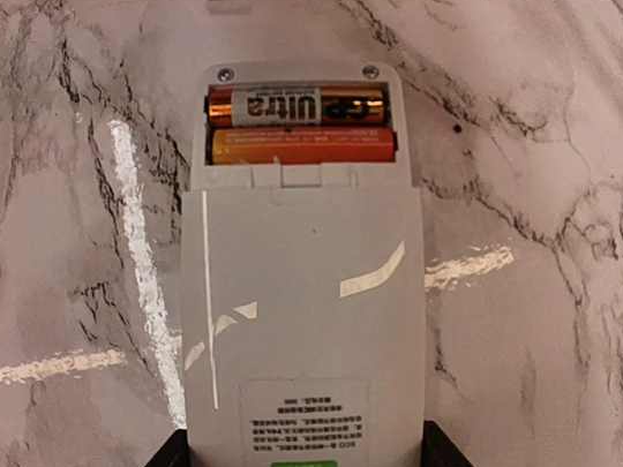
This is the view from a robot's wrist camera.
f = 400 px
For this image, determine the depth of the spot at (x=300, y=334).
Estimated at 8 cm.
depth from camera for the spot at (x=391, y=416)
I'd say 8 cm.
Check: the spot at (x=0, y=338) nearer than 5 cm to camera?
No
